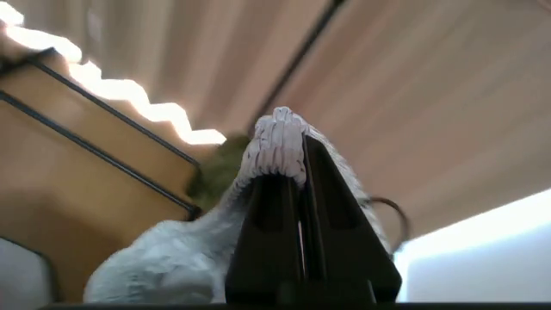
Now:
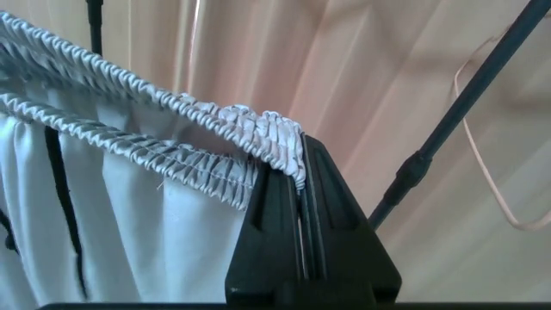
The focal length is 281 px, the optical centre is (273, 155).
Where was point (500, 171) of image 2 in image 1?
[438, 21]
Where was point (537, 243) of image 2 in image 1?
[445, 95]
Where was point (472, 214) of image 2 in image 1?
[403, 67]
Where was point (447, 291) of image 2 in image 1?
[366, 144]
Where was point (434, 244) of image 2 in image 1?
[365, 99]
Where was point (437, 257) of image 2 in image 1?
[365, 111]
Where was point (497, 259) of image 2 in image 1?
[411, 112]
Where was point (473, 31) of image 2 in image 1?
out of view
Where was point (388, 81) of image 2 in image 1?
out of view
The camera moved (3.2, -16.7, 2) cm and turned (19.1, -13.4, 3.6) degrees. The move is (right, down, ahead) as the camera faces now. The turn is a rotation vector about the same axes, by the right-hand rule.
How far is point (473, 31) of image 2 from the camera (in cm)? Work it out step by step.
In image 1: out of view, so can't triangulate
Depth by eye ≈ 48.8 cm
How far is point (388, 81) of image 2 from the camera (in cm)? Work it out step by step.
In image 1: out of view, so can't triangulate
Depth by eye ≈ 58.5 cm
